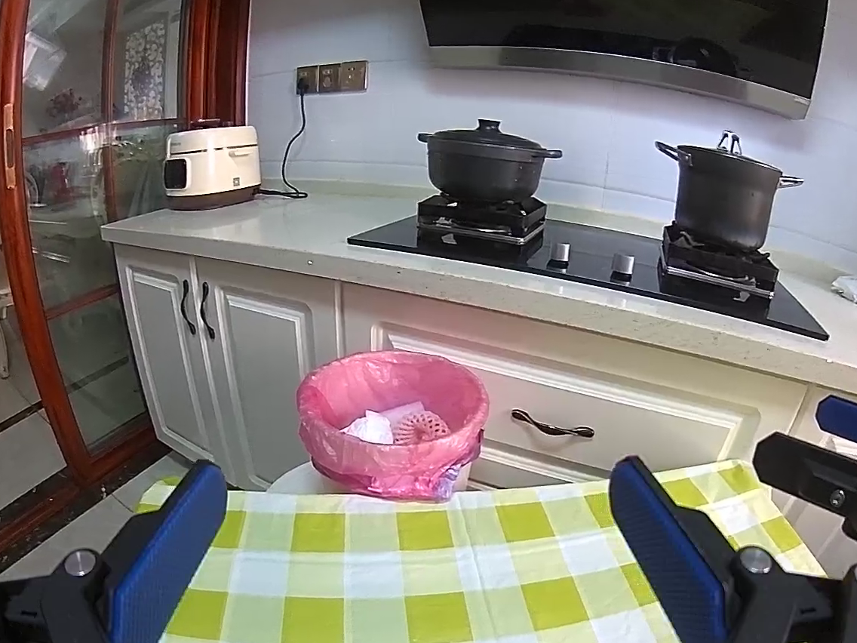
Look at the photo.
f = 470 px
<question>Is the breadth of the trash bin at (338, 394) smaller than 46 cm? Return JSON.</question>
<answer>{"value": true}</answer>
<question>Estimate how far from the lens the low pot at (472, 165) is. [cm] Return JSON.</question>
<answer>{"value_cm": 78.2}</answer>
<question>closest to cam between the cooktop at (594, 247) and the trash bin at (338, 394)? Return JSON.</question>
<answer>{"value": "trash bin"}</answer>
